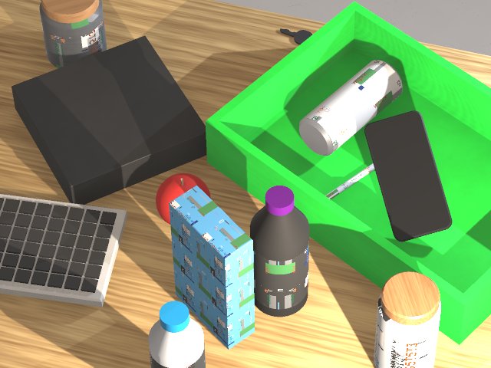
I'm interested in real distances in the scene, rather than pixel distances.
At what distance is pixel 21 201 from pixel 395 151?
1.418 ft

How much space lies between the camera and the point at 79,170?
205.2 centimetres

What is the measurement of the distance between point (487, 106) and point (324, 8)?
4.593 ft

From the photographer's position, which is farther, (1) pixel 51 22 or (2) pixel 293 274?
(1) pixel 51 22

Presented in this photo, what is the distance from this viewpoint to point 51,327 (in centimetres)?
196.7

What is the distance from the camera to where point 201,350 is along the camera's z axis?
1.834 m

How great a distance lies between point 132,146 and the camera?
2.073 metres

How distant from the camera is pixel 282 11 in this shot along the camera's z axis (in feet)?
11.327

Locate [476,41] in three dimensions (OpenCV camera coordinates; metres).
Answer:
(0.438, -0.270, 3.395)

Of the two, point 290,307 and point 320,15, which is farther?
point 320,15

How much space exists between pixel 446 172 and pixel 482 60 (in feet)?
0.618

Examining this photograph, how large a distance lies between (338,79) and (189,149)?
22.0cm

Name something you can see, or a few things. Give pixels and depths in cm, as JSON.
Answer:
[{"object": "jar", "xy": [407, 322], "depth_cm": 182.1}, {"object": "bottle", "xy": [176, 339], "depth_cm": 180.9}]

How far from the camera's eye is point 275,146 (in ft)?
6.961

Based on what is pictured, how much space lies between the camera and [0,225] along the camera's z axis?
203.6 centimetres

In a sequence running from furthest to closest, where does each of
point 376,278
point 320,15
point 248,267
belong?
point 320,15 > point 376,278 > point 248,267

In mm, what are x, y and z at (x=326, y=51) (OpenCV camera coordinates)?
(98, -160, 2162)

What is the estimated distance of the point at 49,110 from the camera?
211.0 centimetres
